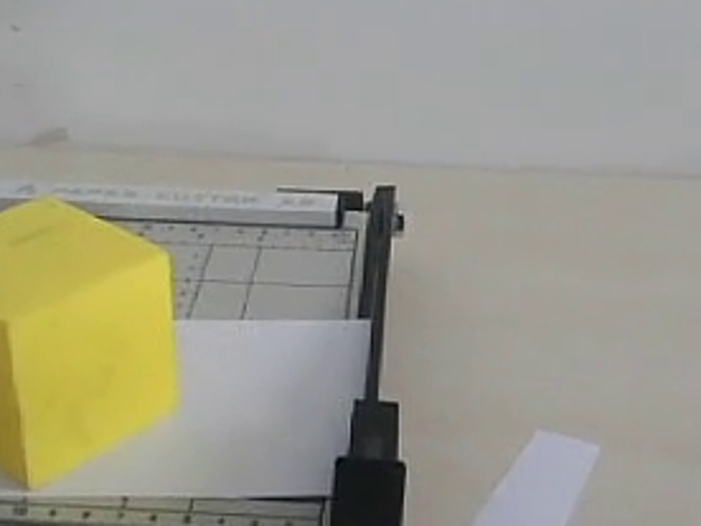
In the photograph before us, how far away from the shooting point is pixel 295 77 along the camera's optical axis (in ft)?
2.207

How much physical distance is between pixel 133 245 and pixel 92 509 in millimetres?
83

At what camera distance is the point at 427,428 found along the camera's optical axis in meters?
0.475

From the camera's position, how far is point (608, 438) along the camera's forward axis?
0.470m

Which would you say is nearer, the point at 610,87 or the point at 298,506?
the point at 298,506

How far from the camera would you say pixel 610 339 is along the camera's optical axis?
53.2 centimetres

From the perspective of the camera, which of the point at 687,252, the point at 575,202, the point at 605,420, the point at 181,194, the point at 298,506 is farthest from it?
the point at 575,202

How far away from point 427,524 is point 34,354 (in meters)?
0.149

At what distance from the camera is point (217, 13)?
2.164 ft

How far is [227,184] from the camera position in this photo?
66.7 centimetres

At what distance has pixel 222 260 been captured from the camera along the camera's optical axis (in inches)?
20.17

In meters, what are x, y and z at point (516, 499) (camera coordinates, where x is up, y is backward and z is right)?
(-0.083, -0.437, 0.059)

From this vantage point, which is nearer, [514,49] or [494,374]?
[494,374]

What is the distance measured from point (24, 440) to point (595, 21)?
15.30 inches

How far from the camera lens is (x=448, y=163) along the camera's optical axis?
68.8 cm

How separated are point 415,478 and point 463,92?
0.278 metres

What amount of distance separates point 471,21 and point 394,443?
1.113 feet

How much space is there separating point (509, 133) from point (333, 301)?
229 millimetres

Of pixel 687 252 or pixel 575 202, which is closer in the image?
pixel 687 252

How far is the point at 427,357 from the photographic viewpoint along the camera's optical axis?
52.0 cm

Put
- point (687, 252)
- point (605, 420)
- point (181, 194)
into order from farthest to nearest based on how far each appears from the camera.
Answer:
point (687, 252)
point (181, 194)
point (605, 420)

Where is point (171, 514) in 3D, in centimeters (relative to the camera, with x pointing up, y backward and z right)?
(-7.5, -37.1, -5.4)

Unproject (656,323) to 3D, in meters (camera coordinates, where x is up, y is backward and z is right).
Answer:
(-0.027, -0.542, 0.133)
